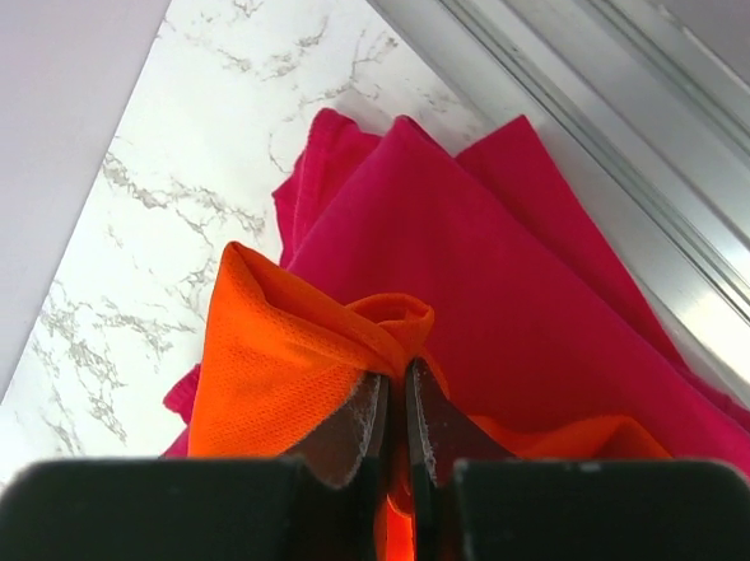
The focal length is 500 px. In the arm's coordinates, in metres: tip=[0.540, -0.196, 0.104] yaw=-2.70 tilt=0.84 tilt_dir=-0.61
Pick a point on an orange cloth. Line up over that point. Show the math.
Orange cloth: pixel (287, 350)
Spot straight below the gripper: (470, 330)
Offset right in the picture ≈ -0.021 m
Offset up in the picture ≈ 0.010 m (measured parallel to the ground, though from here the point appears below the landing spot)
Picture right, in the arm's axes = (cos(yaw), sin(yaw)) = (cos(-2.70), sin(-2.70)) = (-0.904, -0.427)
Picture up, in the arm's axes = (-sin(yaw), cos(yaw)) = (0.427, -0.904)
Move = offset right · picture right + offset up · picture up = -0.021 · (-0.904, -0.427) + 0.010 · (0.427, -0.904) = (0.023, 0.000) m
Target = tip + move = (0.540, -0.196) + (0.023, 0.000) = (0.563, -0.196) m
Distance to move = √(0.023² + 0.000²) = 0.023 m
Lined up before the move (within 0.02 m)? 0.023 ≥ 0.02, so no
